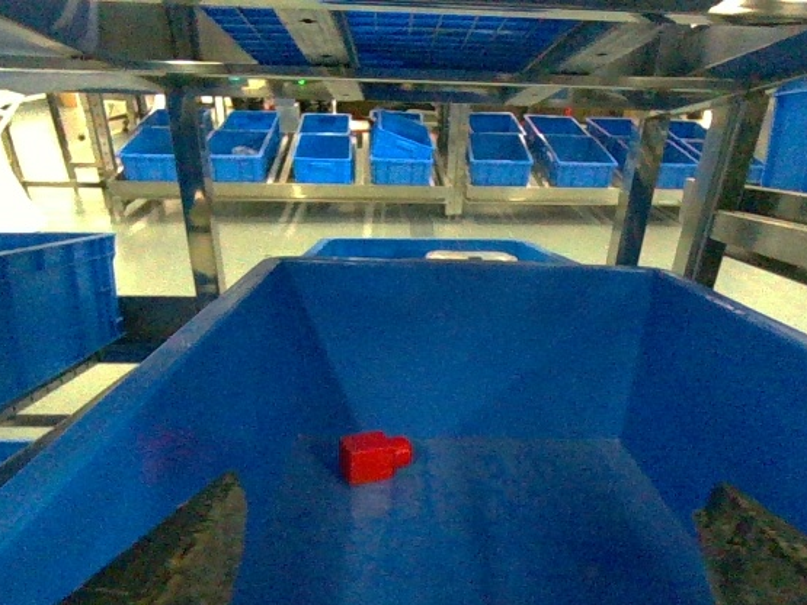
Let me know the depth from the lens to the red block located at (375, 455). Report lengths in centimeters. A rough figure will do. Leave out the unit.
48
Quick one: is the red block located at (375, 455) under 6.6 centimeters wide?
Yes
